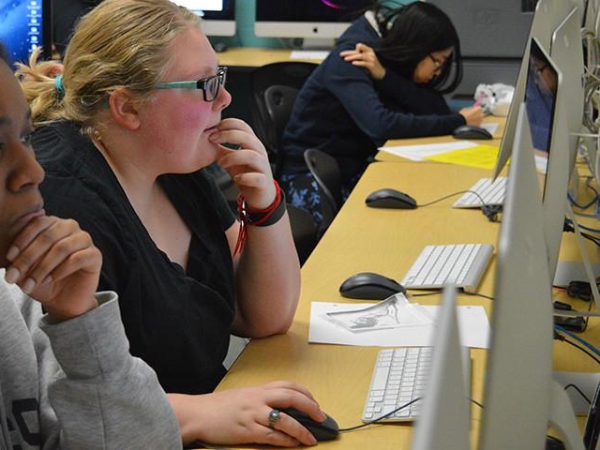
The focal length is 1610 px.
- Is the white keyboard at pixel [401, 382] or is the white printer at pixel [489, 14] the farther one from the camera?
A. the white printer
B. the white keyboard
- A
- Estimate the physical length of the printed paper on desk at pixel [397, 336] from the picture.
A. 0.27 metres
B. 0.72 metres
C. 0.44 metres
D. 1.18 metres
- A
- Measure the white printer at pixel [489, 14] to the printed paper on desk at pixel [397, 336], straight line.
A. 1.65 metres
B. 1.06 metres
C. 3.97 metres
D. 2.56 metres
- D
